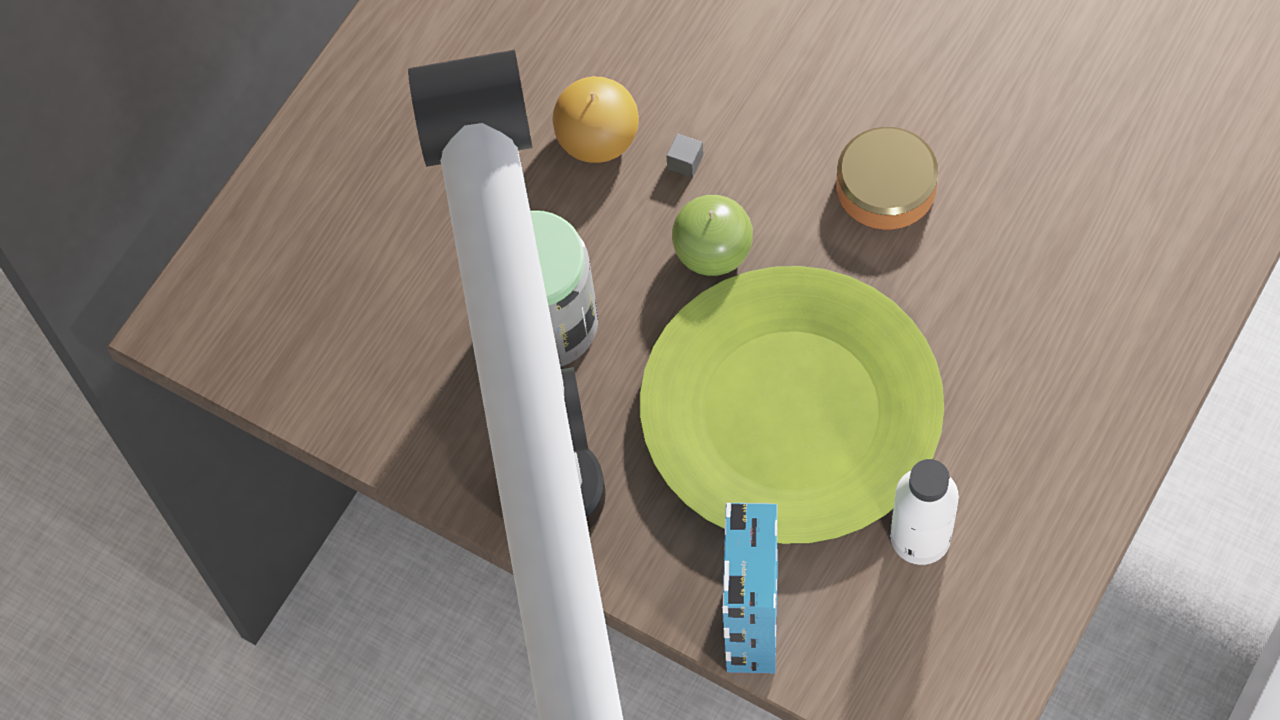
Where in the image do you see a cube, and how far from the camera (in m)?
(684, 155), 2.028 m

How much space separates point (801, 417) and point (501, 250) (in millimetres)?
547

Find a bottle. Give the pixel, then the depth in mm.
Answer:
[924, 513], 1800 mm

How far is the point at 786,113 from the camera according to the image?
2067 mm

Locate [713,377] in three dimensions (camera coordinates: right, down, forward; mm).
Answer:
(61, 14, 1961)

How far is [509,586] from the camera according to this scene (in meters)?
2.800

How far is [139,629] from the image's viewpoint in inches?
110.32

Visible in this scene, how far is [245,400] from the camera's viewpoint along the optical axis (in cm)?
197.9

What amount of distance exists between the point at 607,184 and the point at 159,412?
52.4cm

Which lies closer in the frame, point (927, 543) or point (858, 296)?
point (927, 543)

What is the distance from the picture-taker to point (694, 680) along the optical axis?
8.988ft

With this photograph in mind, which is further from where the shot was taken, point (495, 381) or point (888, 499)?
point (888, 499)

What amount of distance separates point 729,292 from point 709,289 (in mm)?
17

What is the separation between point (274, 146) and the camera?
2.081 meters

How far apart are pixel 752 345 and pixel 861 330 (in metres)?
0.091

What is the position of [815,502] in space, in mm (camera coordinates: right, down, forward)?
(140, 114, 1904)

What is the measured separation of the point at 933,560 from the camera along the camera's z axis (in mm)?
1883

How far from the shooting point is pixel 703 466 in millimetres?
1922

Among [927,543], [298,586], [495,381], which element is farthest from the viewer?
[298,586]
